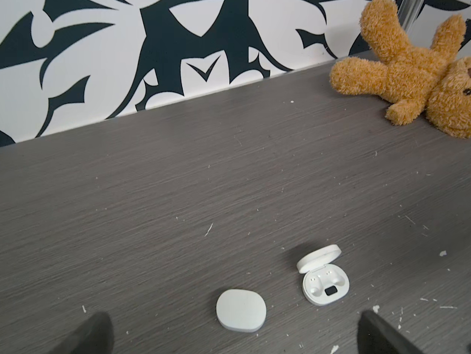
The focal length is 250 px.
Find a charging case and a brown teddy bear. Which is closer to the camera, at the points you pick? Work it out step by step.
Charging case: pixel (326, 286), depth: about 32.0 cm
Brown teddy bear: pixel (417, 78), depth: about 51.7 cm
Comparison: 32.0 < 51.7
Closer: charging case
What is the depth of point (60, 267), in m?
0.363
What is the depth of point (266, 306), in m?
0.325
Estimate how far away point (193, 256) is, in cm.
36.7
